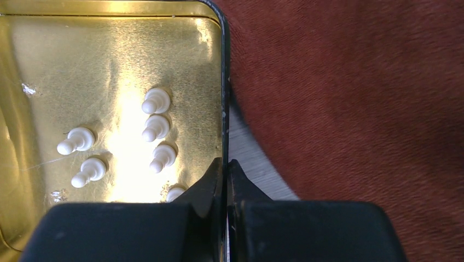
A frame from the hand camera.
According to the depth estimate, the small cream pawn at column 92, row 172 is 16.6 centimetres from the camera.
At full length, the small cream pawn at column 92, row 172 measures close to 2.6 centimetres.
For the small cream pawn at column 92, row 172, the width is 1.3 centimetres.
